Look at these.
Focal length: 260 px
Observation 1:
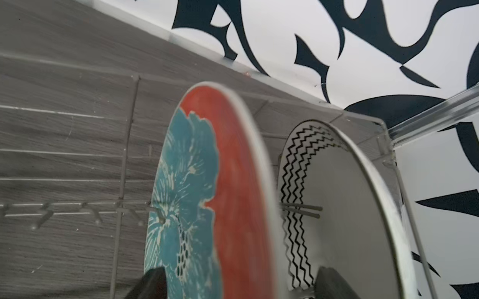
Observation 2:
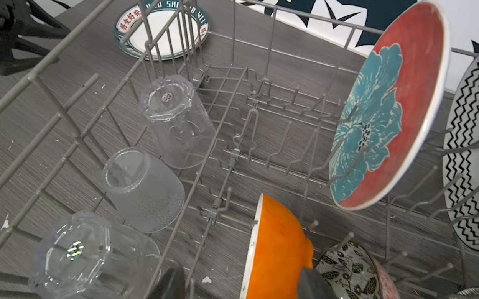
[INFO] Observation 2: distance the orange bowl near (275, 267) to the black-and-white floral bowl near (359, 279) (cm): 9.4
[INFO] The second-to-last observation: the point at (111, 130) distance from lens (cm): 32.1
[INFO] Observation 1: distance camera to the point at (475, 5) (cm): 33.3
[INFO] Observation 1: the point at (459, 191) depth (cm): 46.7
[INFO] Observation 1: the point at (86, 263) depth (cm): 26.9
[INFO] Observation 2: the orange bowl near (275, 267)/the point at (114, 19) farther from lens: point at (114, 19)
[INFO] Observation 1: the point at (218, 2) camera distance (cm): 37.3
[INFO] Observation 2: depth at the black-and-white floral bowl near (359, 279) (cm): 24.3
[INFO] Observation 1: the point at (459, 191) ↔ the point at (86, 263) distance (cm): 59.4
